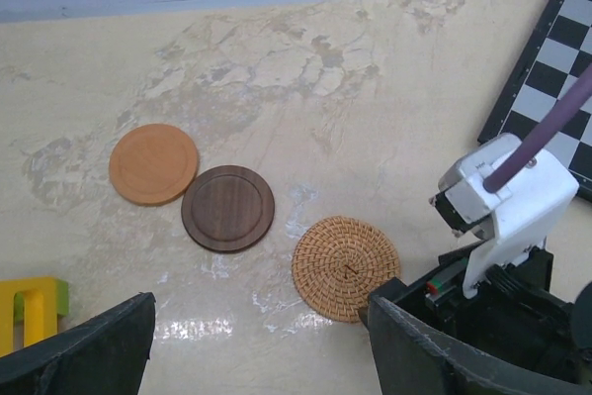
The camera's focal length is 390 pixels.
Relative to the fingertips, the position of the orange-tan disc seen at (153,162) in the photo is higher.
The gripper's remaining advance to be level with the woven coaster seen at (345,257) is 0.144m.
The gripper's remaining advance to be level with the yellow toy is 0.090m.
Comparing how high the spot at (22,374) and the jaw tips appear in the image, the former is lower.
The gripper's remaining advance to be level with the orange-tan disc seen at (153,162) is 0.235m.
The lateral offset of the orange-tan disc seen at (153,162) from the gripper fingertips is 0.119m left.
